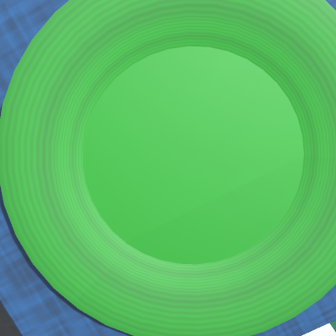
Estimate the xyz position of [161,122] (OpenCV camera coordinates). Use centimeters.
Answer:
(-0.5, -3.0, 34.3)

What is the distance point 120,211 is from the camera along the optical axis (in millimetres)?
354

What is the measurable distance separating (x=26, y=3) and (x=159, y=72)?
0.319 feet

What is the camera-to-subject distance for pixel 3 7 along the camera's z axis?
0.332 meters

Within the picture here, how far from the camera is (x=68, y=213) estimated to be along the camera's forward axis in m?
0.348

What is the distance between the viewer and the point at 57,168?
343mm

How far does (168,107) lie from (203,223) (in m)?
0.083

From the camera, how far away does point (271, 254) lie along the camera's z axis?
1.173 ft

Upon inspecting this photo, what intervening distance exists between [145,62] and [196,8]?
0.047 metres

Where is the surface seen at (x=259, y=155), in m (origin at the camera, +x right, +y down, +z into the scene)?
(0.061, -0.009, 0.349)

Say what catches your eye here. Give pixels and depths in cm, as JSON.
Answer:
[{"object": "plate", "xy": [195, 150], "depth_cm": 34.7}]

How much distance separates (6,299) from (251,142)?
0.675ft

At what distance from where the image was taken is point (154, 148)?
0.346 metres

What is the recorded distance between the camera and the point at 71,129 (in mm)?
340

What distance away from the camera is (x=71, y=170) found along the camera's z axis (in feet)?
1.134
